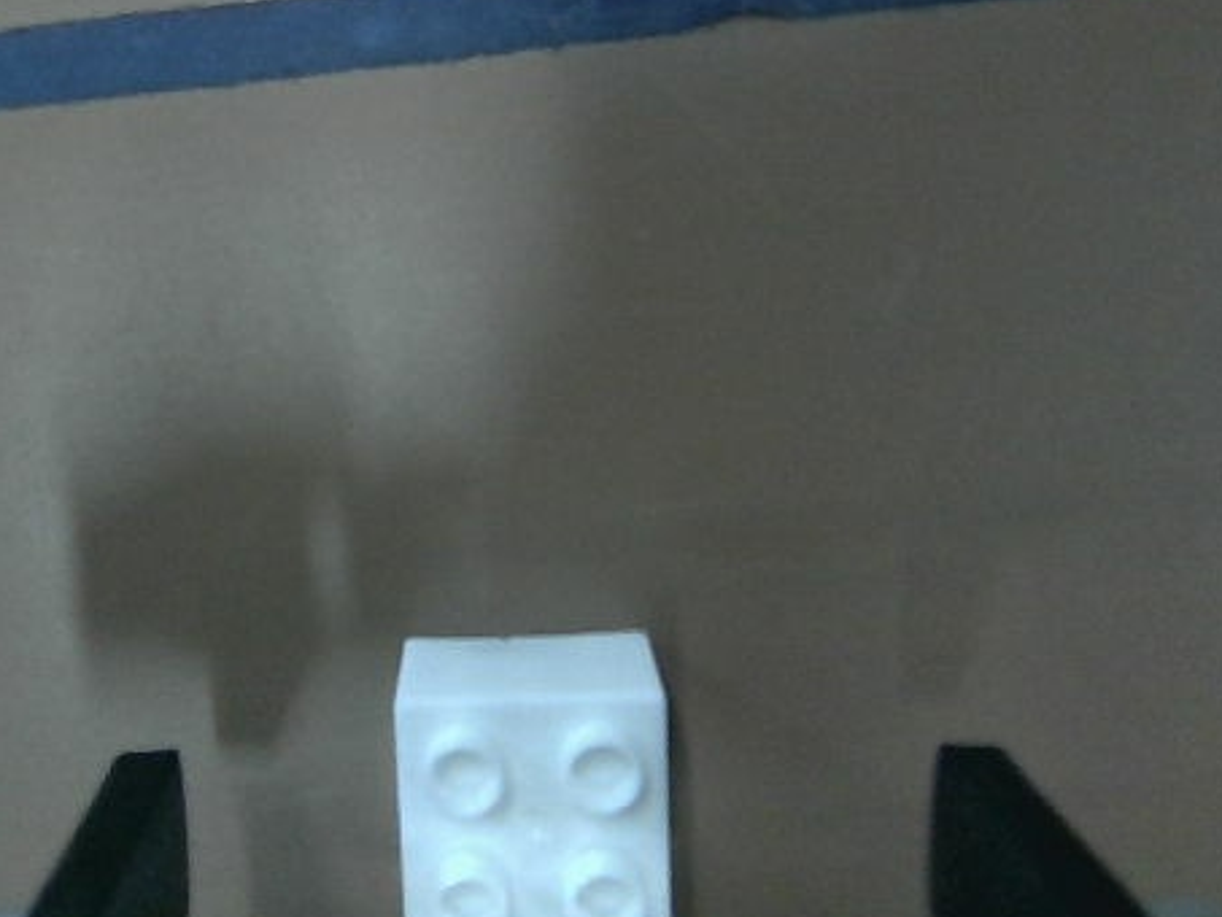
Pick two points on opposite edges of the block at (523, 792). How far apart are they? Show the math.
Real span ≈ 3.2 cm
Edge pixels: (398, 796), (671, 788)
Apparent span = sqrt((671 - 398)^2 + (796 - 788)^2) = 273 px
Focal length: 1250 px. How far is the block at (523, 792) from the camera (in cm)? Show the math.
Depth = focal length * real span / apparent span = 1250 * 3.2 / 273 = 14.7 cm
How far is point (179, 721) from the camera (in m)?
0.169
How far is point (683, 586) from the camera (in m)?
0.165
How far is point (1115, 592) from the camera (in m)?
0.164
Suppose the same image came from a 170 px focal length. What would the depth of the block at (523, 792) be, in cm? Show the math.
Depth = focal length * real span / apparent span = 170 * 3.2 / 273 = 2.0 cm
